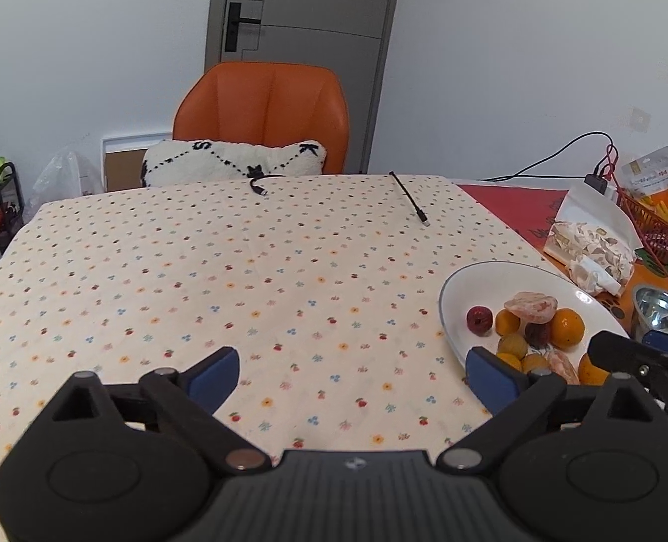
[request] Let me know the depth of pixel [154, 125]. Report lengths in inches.
[reply] 58.3
[request] Find the depth of pixel [123, 367]. Report lengths in inches.
[reply] 9.7
[request] Which is nearer in depth, pixel [540, 38] or pixel [148, 16]?
[reply] pixel [540, 38]
[request] How far is pixel [475, 17] from me, looking through this camera in inches?
[reply] 41.5
[request] Report the depth value at the white plate at [487, 274]. Report lengths in inches.
[reply] 13.8
[request] How far is the orange chair at [264, 116] from me, looking through this camera in inches?
[reply] 37.4
[request] Which is closer to the camera if you compare pixel [285, 106] and pixel [248, 311]?
[reply] pixel [248, 311]
